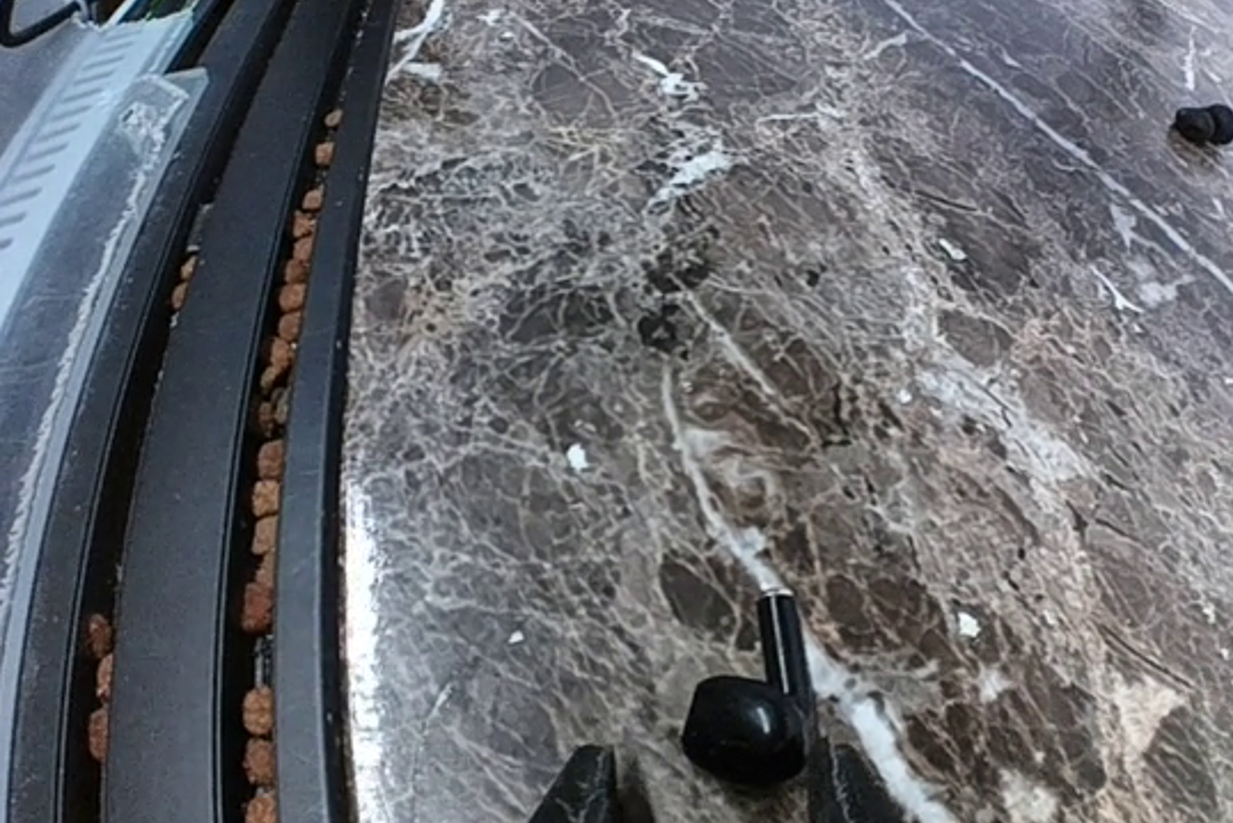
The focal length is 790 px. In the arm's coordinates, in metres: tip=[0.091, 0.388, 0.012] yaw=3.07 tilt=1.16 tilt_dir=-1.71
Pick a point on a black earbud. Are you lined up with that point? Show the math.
Black earbud: pixel (745, 730)
Going straight down, the gripper lands at: (708, 787)
Gap right in the picture ≈ 0.004 m
Gap up in the picture ≈ 0.007 m
Picture right, in the arm's axes = (cos(yaw), sin(yaw)) = (cos(3.07), sin(3.07)) = (-0.997, 0.072)
Picture up, in the arm's axes = (-sin(yaw), cos(yaw)) = (-0.072, -0.997)
Move = gap right × picture right + gap up × picture up = 0.004 × (-0.997, 0.072) + 0.007 × (-0.072, -0.997) = (-0.004, -0.007) m
Goal = tip + move = (0.091, 0.388) + (-0.004, -0.007) = (0.087, 0.381) m
Distance to move = √((-0.004)² + (-0.007)²) = 0.008 m
Lined up (within 0.02 m)? 0.008 < 0.02, so yes
